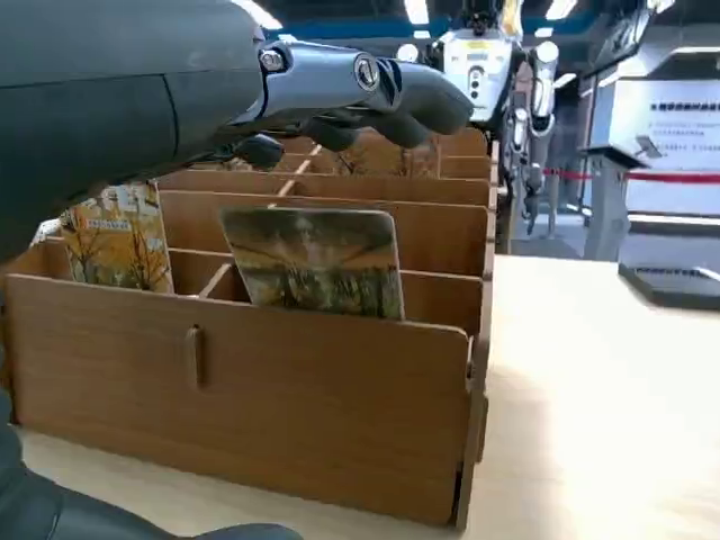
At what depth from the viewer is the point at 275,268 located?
0.142m

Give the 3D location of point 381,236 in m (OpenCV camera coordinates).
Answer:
(0.005, -0.008, 0.125)

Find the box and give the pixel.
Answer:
[281, 394]

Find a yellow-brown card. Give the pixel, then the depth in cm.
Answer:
(315, 262), 13.6 cm

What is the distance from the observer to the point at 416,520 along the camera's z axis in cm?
15.9

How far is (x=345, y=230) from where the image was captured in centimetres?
12.5

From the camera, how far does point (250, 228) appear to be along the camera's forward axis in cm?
13.3

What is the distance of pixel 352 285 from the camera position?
14.0cm

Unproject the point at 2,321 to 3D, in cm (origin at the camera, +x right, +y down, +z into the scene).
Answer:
(-14.0, 2.0, 18.1)

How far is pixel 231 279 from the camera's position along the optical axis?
0.570 ft

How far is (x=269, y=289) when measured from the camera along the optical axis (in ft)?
0.489

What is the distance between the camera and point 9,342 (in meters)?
0.182
